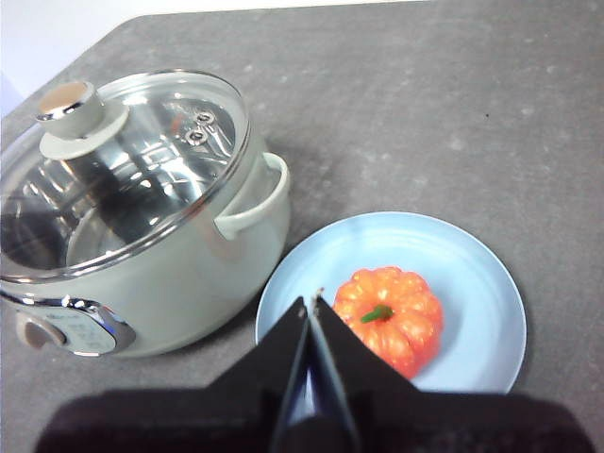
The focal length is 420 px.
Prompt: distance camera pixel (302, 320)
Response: Maybe 11.0 centimeters.

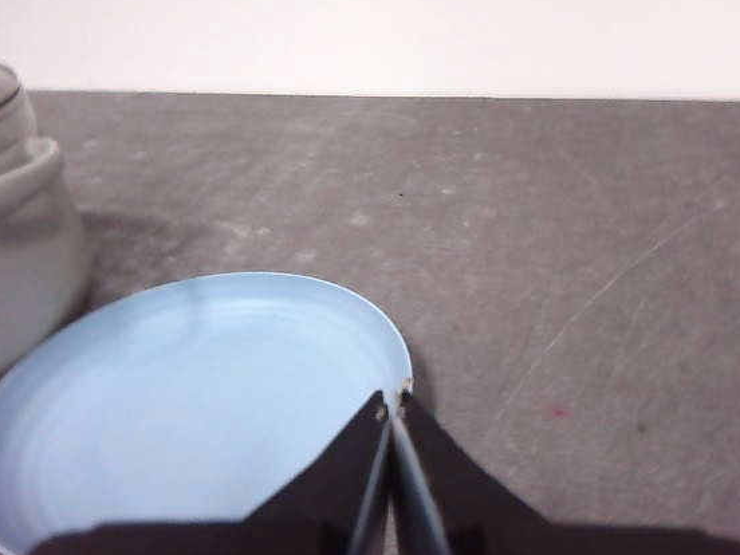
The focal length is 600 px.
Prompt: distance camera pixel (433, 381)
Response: Maybe 31.4 centimeters.

